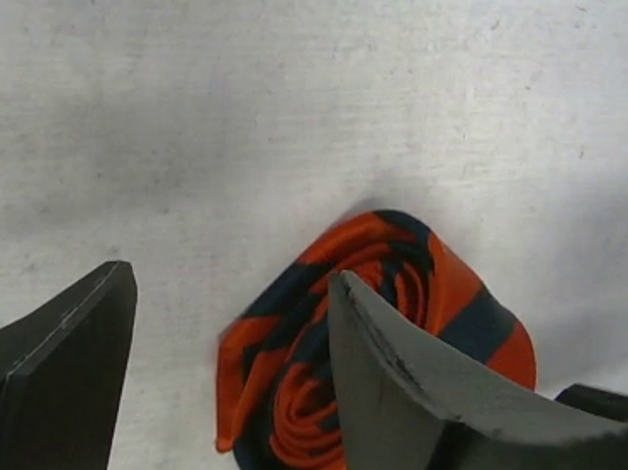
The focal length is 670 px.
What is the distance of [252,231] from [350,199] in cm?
3.7

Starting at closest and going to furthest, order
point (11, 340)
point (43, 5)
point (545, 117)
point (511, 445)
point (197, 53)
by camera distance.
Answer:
point (511, 445) → point (11, 340) → point (43, 5) → point (197, 53) → point (545, 117)

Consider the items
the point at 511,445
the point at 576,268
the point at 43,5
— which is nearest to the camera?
the point at 511,445

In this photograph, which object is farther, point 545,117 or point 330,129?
point 545,117

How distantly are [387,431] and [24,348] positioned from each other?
2.02 inches

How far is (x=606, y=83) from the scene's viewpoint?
0.261 metres

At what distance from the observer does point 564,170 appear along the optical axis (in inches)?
10.63

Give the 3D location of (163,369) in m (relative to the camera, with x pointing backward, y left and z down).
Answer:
(-0.225, 0.051, 0.045)

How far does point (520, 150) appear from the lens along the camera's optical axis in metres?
0.255

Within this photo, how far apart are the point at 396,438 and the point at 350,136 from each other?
0.484 ft

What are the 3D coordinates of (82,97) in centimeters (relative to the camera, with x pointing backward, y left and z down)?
(-17.7, 6.4, -3.8)

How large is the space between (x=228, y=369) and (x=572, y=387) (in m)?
0.140

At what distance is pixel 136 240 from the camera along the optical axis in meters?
0.202

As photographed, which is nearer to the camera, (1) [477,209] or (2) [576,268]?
(1) [477,209]

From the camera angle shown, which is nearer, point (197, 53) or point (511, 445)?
point (511, 445)

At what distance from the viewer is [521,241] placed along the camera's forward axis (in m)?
0.276

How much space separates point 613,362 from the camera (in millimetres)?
337

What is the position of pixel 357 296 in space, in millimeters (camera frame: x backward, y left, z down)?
(-124, -8, 11)

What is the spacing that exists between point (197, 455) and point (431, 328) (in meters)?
0.107

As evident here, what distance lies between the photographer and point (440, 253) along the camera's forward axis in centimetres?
20.6

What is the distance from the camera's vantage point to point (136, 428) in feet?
0.754

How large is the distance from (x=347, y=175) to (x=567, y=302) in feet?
0.446

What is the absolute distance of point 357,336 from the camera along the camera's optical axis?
11.3cm
